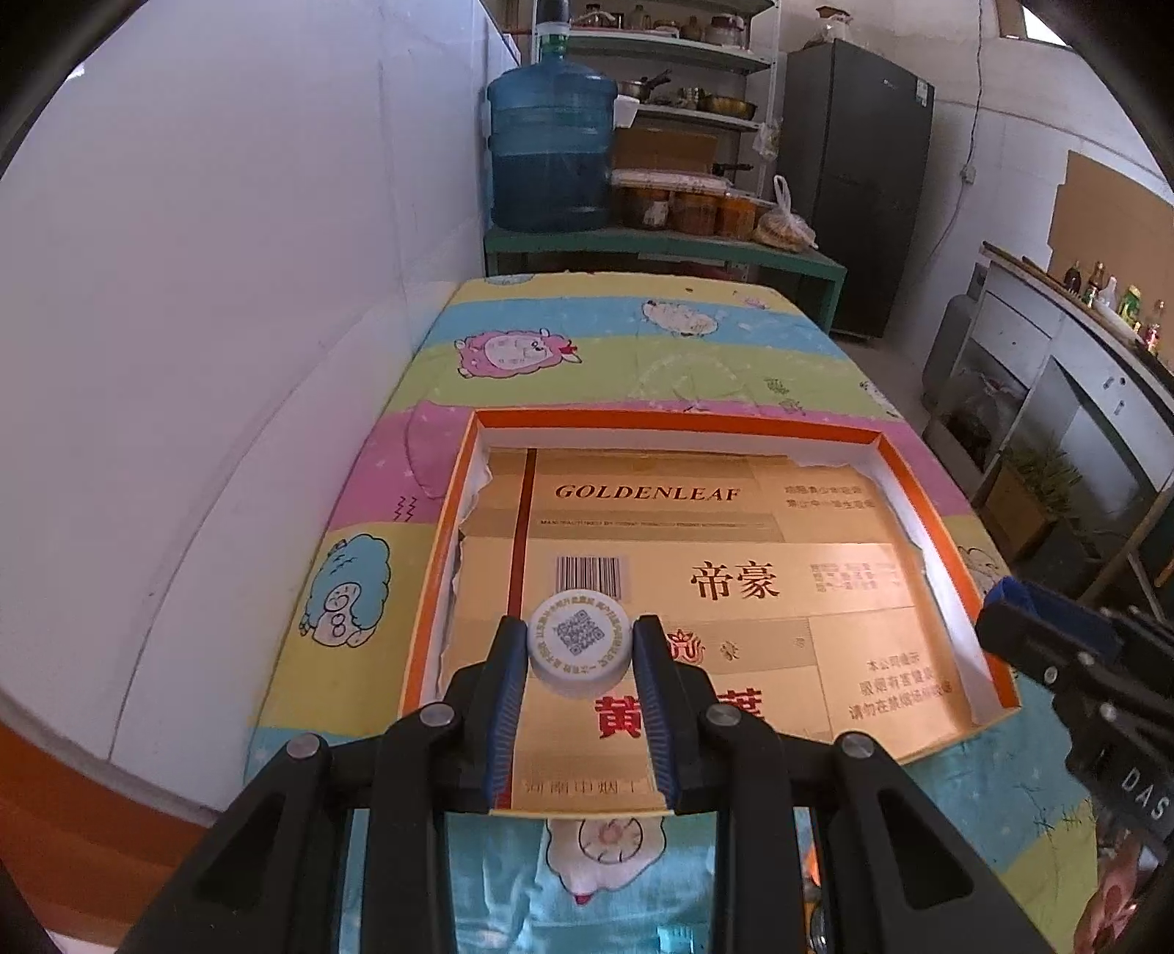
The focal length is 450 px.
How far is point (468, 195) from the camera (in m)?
0.615
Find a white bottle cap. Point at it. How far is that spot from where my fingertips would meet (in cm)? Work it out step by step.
Where the fingertips would meet: pixel (580, 629), depth ≈ 13.1 cm
White bottle cap: pixel (580, 634), depth ≈ 11.9 cm
Forward = object depth - fingertip depth = 11.9 - 13.1 = -1.2 cm
Right of the fingertips ≈ 0.0 cm
Down from the fingertips ≈ -0.2 cm
Distance = √(forward² + right² + down²) = √((-1.2)² + 0.0² + (-0.2)²) = 1.2 cm
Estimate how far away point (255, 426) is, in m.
0.189
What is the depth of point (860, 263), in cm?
151.5
